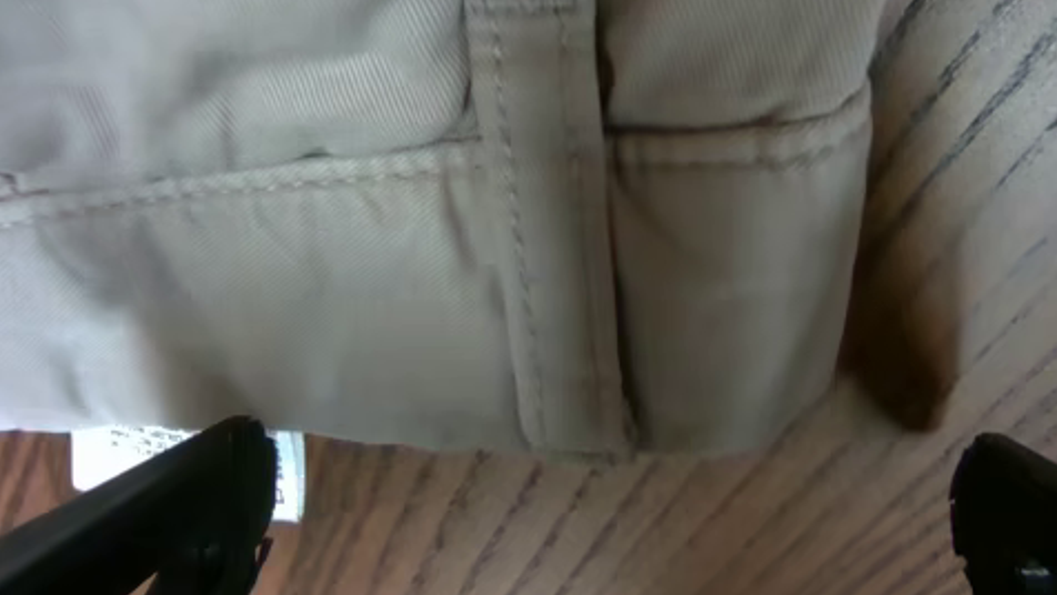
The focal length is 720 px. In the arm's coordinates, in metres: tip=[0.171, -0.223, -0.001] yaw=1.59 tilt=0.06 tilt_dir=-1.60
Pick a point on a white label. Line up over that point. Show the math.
White label: at (112, 449)
Going straight down, the gripper lands at: (613, 452)
Gap right in the image ≈ -0.079 m
Gap up in the image ≈ -0.011 m
Image right, in the arm's axes = (cos(yaw), sin(yaw)) = (cos(1.59), sin(1.59)) = (-0.019, 1.000)
Image up, in the arm's axes = (-sin(yaw), cos(yaw)) = (-1.000, -0.019)
Move = gap right × image right + gap up × image up = -0.079 × (-0.019, 1.000) + (-0.011) × (-1.000, -0.019) = (0.013, -0.079) m
Target = tip + move = (0.171, -0.223) + (0.013, -0.079) = (0.184, -0.302) m
Length of the move = √(0.013² + (-0.079)²) = 0.080 m
Lined up before the move (within 0.02 m)? 0.080 ≥ 0.02, so no
